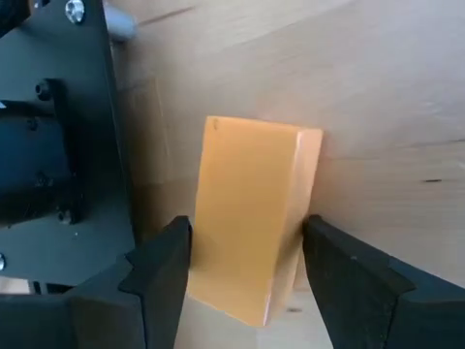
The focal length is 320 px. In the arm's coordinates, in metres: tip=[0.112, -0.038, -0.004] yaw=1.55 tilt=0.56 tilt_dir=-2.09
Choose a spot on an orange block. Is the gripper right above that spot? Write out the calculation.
Orange block: pixel (253, 223)
Where the gripper would land: (241, 232)
Error right in the picture ≈ 0.007 m
Error up in the picture ≈ 0.005 m
Picture right, in the arm's axes = (cos(yaw), sin(yaw)) = (cos(1.55), sin(1.55)) = (0.021, 1.000)
Picture up, in the arm's axes = (-sin(yaw), cos(yaw)) = (-1.000, 0.021)
Move = error right * picture right + error up * picture up = 0.007 * (0.021, 1.000) + 0.005 * (-1.000, 0.021) = (-0.005, 0.007) m
Target = tip + move = (0.112, -0.038) + (-0.005, 0.007) = (0.107, -0.031) m
Distance to move = sqrt((-0.005)^2 + 0.007^2) = 0.009 m
Lined up (within 0.02 m)? 0.009 < 0.02, so yes
